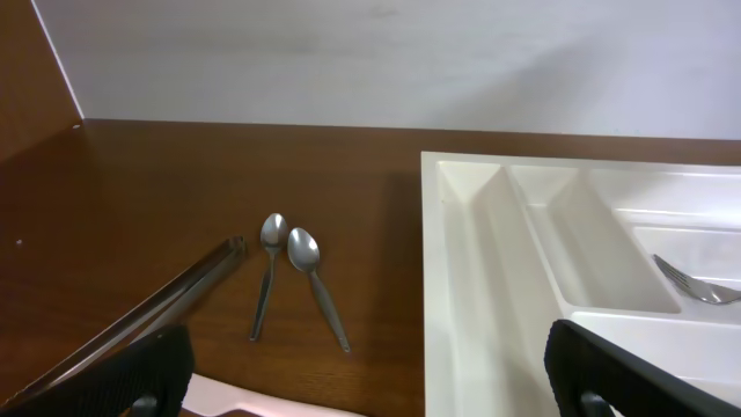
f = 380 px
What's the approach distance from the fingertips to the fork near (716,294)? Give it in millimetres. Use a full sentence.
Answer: The forward offset of the fork near (716,294) from the gripper's fingertips along the gripper's axis is 186 mm.
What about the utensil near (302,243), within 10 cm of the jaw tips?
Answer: No.
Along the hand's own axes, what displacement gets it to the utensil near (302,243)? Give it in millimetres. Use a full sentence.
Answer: In the end effector's own frame, reaching the utensil near (302,243) takes a move of 64 mm to the left, 109 mm down and 227 mm forward.
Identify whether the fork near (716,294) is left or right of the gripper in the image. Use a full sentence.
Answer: Horizontally, the fork near (716,294) is offset from the gripper to the right.
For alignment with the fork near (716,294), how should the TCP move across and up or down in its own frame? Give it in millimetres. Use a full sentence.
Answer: The in-plane displacement from the gripper axis to the fork near (716,294) amounts to 297 mm to the right and 135 mm down.
